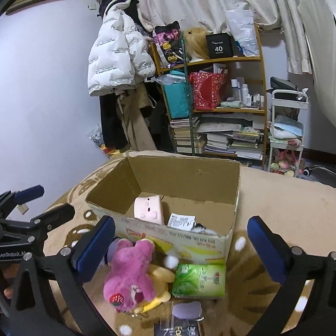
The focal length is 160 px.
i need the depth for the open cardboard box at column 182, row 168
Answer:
About 0.307m
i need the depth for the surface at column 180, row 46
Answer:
About 0.823m
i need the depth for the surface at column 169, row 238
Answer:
About 0.197m
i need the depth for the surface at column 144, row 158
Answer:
About 0.334m
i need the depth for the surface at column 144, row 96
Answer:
About 1.113m
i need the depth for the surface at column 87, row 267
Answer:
About 0.066m
